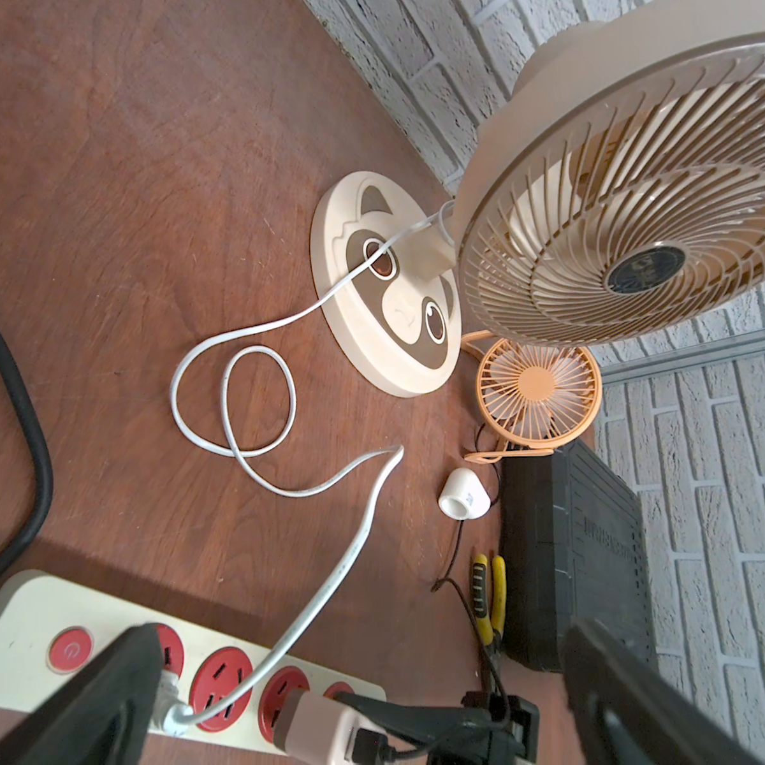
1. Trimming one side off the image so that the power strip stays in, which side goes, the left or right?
Right
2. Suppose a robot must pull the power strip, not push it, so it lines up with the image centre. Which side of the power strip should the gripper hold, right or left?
Right
